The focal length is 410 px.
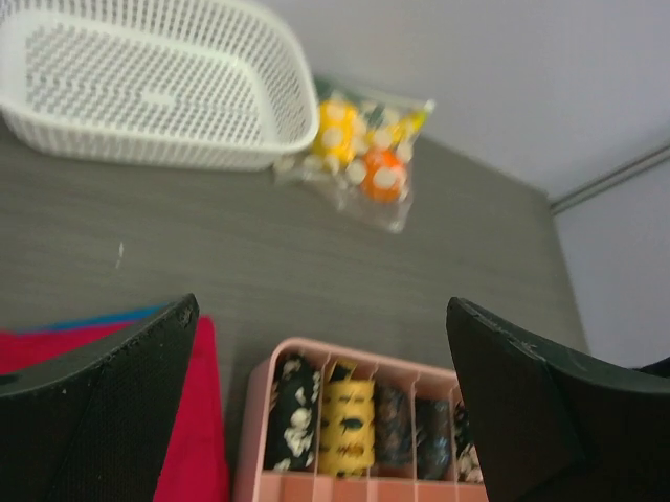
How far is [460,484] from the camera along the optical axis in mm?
450

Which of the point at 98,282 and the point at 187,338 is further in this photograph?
the point at 98,282

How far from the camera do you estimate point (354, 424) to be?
1.249ft

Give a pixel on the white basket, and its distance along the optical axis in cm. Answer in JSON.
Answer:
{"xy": [137, 84], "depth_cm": 50.5}

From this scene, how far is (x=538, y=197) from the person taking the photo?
3.122ft

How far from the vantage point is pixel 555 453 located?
7.6 centimetres

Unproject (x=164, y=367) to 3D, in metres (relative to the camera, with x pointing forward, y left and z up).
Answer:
(0.114, 0.048, -0.032)

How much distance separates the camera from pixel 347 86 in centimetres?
69.3

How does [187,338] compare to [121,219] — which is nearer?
[187,338]

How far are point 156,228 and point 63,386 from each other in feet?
1.363

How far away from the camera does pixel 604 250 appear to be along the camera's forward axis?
2.907ft

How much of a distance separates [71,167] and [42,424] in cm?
45.0

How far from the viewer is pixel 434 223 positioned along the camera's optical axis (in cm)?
71.3

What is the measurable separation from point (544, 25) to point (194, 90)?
511 millimetres

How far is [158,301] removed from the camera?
427 mm

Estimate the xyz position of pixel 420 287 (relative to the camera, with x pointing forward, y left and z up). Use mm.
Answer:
(635, -130, -52)

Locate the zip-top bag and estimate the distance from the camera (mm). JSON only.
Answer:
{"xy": [361, 157], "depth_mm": 597}

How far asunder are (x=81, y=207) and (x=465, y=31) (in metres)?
0.567

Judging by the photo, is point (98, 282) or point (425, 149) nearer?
point (98, 282)
